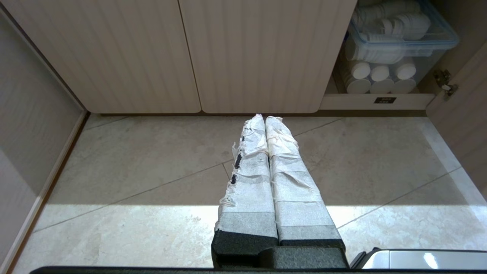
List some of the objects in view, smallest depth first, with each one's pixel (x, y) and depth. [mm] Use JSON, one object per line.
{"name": "beige wooden cabinet", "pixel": [125, 56], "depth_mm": 717}
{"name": "clear plastic storage box", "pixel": [390, 46], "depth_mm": 741}
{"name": "white paper cup", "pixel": [387, 25], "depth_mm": 807}
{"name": "white paper cup", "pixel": [398, 25], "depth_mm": 811}
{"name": "white paper cup", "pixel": [351, 49], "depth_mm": 814}
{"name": "white paper cup", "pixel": [405, 69], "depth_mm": 828}
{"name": "white paper cup", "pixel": [359, 69], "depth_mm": 835}
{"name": "white paper cup", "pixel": [378, 72], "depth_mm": 844}
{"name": "white paper cup", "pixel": [406, 86], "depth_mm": 889}
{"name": "white paper cup", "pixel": [385, 86], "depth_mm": 891}
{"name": "white paper cup", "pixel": [354, 86], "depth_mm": 895}

